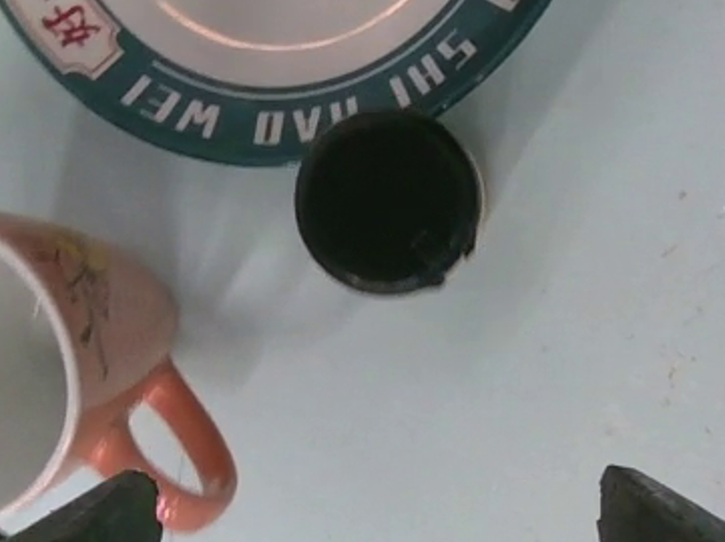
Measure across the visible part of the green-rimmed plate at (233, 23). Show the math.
Real size ≈ 15.8 cm
Opposite edges: (21, 34), (525, 34)
Size in the image = 525 - 21 = 504 px
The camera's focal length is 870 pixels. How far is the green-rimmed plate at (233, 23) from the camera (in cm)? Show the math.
Depth = focal length · real size / size in the image = 870 · 15.8 / 504 = 27.3 cm
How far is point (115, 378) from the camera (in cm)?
23.0
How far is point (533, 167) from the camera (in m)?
0.280
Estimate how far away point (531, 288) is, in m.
0.288
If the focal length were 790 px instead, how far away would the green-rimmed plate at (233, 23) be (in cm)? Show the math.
Depth = focal length · real size / size in the image = 790 · 15.8 / 504 = 24.8 cm
